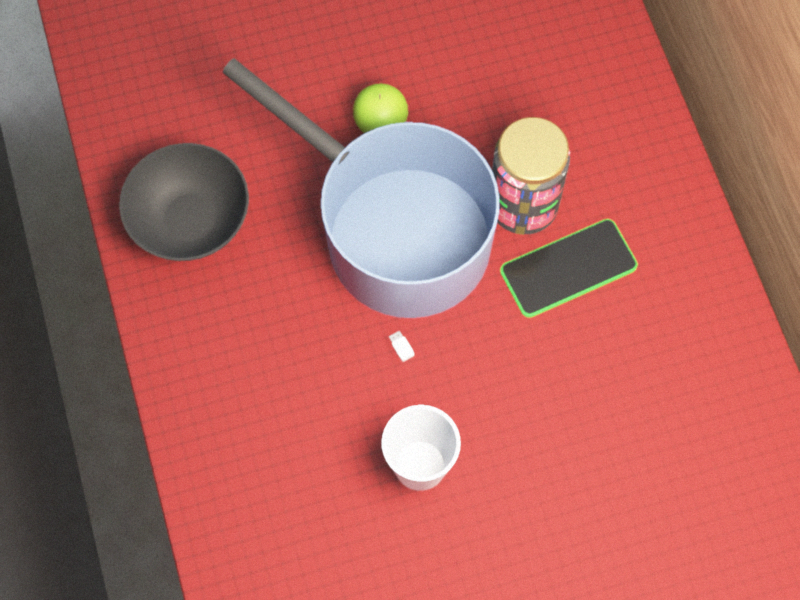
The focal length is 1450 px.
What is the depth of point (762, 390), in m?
1.662
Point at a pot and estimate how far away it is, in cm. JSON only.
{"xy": [398, 209], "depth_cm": 174.2}
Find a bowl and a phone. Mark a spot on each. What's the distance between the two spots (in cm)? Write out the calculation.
Bowl: at (184, 201), depth: about 174.6 cm
Phone: at (568, 268), depth: about 170.9 cm
Difference across the image: about 46.7 cm
Depth difference = 174.6 - 170.9 = 3.7 cm
Straight-line distance = sqrt(difference across the image^2 + depth difference^2) = sqrt(46.7^2 + 3.7^2) = 46.8 cm
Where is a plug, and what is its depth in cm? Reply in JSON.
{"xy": [401, 346], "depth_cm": 167.4}
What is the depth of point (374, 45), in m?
1.828
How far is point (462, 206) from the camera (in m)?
1.743
